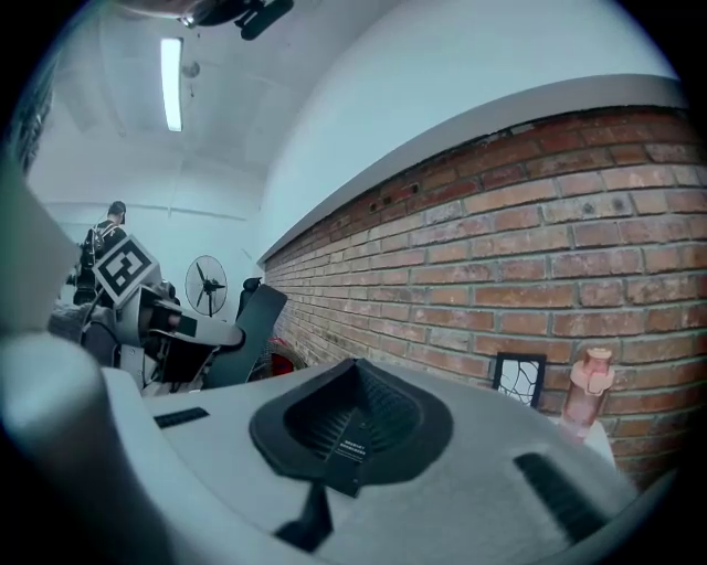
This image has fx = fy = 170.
The z-distance from the camera to point (325, 327) is 0.877 meters.
Point (308, 295) has a depth from the camera of 1.068 meters.
Given point (379, 273) and point (246, 322), the farther one from the lens is point (379, 273).
Between point (372, 226) and point (306, 171), the greater distance from the camera belongs to point (306, 171).
From the viewpoint of this photo, point (302, 187) is 0.926 meters away.
The Euclidean distance from point (302, 187) to point (325, 327) measures 0.845 meters.
